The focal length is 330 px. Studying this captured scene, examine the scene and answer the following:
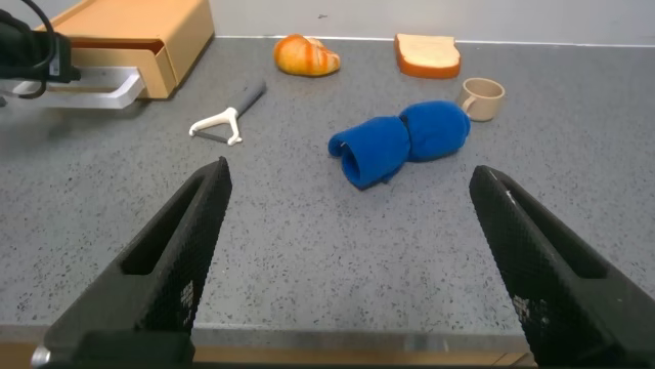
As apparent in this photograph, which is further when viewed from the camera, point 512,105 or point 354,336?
point 512,105

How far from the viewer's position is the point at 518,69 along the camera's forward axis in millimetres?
560

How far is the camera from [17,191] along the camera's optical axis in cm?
35.0

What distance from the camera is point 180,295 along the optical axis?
0.081 meters

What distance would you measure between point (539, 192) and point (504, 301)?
0.502ft

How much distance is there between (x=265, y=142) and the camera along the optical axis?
41.0cm

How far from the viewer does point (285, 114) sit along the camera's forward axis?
0.456 m

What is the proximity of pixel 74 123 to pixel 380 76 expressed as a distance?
44.4 cm

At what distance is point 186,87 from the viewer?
0.504 meters

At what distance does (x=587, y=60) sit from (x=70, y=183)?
0.815 m

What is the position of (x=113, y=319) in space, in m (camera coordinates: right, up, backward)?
(-0.041, -0.025, -0.064)

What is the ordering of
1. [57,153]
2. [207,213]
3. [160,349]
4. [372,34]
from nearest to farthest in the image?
[160,349] < [207,213] < [57,153] < [372,34]

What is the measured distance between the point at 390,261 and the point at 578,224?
0.199 meters

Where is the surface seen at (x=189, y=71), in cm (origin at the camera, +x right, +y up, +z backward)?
(-22.1, 19.1, -54.1)

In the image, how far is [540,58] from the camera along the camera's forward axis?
1.936ft

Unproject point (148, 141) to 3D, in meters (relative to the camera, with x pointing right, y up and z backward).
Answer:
(-0.219, 0.058, -0.412)

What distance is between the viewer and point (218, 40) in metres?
0.629

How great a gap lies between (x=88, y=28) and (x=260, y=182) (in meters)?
0.382

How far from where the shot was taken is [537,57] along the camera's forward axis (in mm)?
593

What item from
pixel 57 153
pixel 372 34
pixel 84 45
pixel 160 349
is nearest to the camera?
pixel 160 349

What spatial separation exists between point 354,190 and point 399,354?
0.531 feet

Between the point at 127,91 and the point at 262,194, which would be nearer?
the point at 262,194

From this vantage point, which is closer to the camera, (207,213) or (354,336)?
(207,213)
